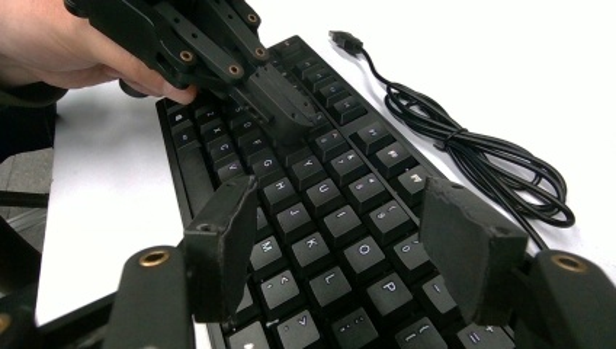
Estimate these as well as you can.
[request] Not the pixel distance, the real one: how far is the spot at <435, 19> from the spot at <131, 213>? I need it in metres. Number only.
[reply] 0.282
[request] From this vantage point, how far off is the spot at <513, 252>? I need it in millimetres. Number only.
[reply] 65
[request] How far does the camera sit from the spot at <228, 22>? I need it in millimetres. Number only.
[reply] 169
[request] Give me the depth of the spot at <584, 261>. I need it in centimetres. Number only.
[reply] 6.1
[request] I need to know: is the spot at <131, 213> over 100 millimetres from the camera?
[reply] Yes.
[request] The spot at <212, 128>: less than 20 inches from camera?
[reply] Yes.
